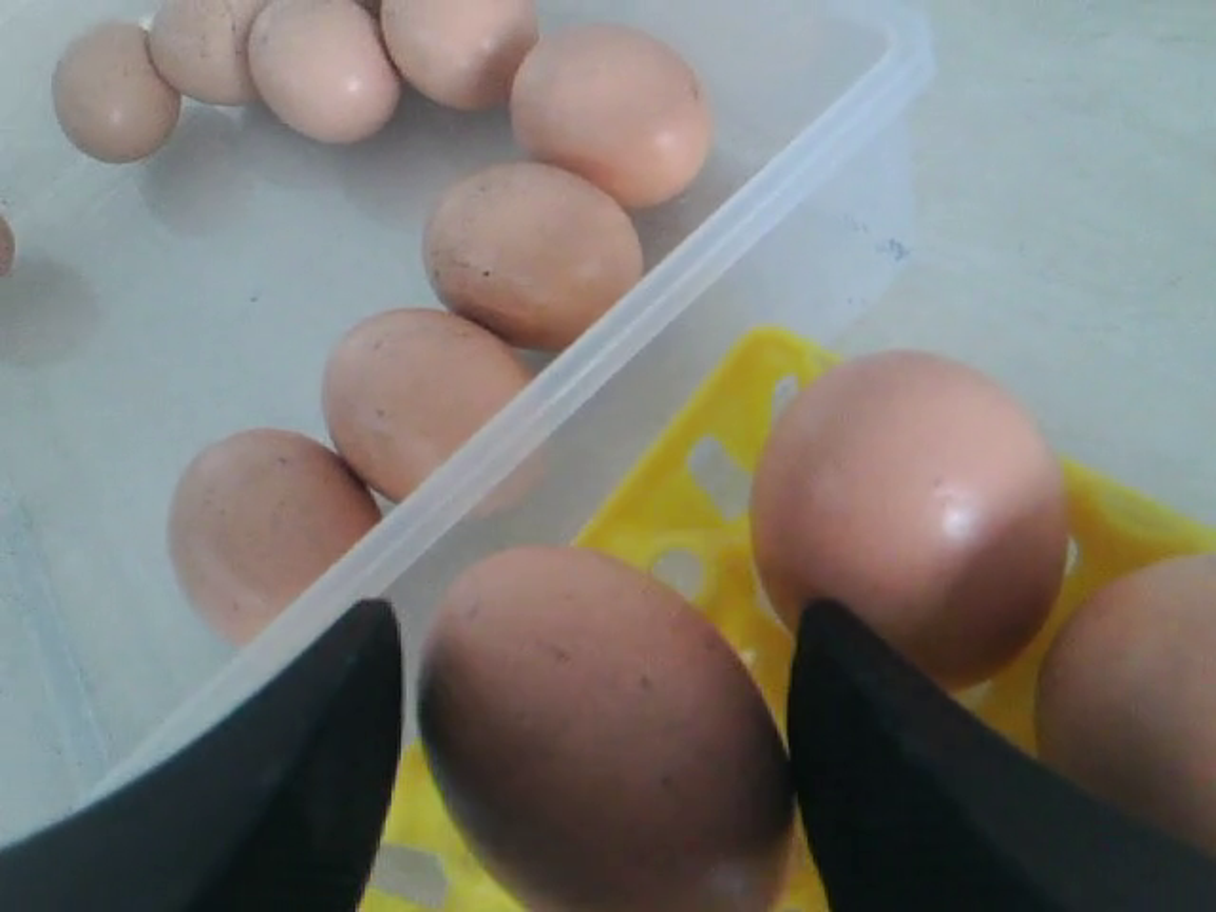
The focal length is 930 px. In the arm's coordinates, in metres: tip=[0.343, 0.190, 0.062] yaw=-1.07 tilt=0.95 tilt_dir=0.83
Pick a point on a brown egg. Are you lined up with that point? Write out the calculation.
Brown egg: at (599, 732)
Going straight down, the gripper lands at: (601, 665)
Error right in the picture: about 0.007 m
Error up in the picture: about -0.012 m
Picture right, in the arm's axes = (cos(yaw), sin(yaw)) = (cos(-1.07), sin(-1.07)) = (0.480, -0.877)
Picture up, in the arm's axes = (-sin(yaw), cos(yaw)) = (0.877, 0.480)
Move = error right * picture right + error up * picture up = 0.007 * (0.480, -0.877) + (-0.012) * (0.877, 0.480) = (-0.007, -0.012) m
Target = tip + move = (0.343, 0.190) + (-0.007, -0.012) = (0.336, 0.178) m
Distance to move = sqrt((-0.007)^2 + (-0.012)^2) = 0.014 m
Lined up (within 0.02 m)? 0.014 < 0.02, so yes
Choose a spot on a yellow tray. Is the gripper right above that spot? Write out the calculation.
Yellow tray: at (703, 475)
Going straight down, the gripper lands at: (601, 665)
Error right in the picture: about 0.003 m
Error up in the picture: about 0.045 m
Picture right, in the arm's axes = (cos(yaw), sin(yaw)) = (cos(-1.07), sin(-1.07)) = (0.480, -0.877)
Picture up, in the arm's axes = (-sin(yaw), cos(yaw)) = (0.877, 0.480)
Move = error right * picture right + error up * picture up = 0.003 * (0.480, -0.877) + 0.045 * (0.877, 0.480) = (0.041, 0.019) m
Target = tip + move = (0.343, 0.190) + (0.041, 0.019) = (0.384, 0.209) m
Distance to move = sqrt(0.041^2 + 0.019^2) = 0.045 m
Lined up (within 0.02 m)? 0.045 >= 0.02, so no
